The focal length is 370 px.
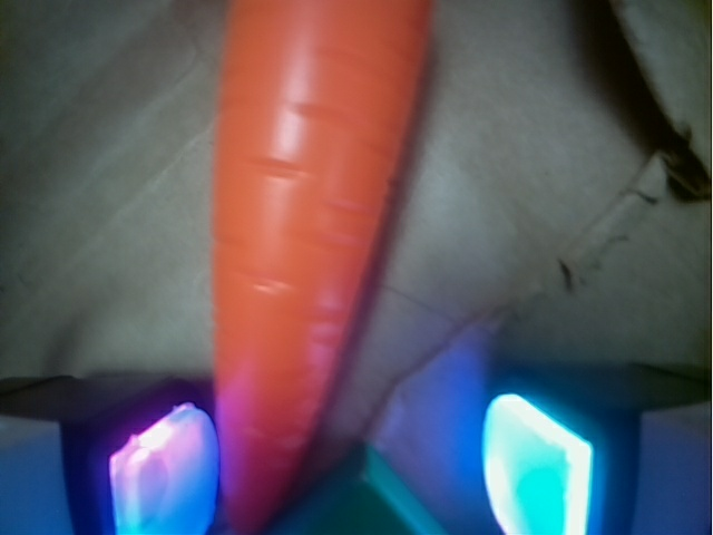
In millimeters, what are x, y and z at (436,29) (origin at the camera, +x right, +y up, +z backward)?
(19, 48, -70)

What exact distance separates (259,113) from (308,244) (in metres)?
0.020

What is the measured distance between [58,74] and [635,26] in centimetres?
11.6

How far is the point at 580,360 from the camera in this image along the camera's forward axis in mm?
60

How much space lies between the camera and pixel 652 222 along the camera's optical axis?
0.200ft

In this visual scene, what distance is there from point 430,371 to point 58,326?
0.239 ft

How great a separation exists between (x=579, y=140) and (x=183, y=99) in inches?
2.98

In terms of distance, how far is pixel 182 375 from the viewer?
0.067m

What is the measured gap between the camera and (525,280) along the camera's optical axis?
63mm

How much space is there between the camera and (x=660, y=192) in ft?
0.201

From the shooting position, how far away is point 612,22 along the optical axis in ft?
0.214

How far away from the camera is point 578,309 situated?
61 mm

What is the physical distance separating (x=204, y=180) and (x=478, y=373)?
61 millimetres

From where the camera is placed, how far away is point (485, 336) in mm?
62

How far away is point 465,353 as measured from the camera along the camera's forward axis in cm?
6.3

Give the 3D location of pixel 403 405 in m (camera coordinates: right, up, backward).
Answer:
(0.011, -0.023, -0.063)

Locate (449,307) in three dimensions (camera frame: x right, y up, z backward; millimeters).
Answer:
(19, -6, -64)
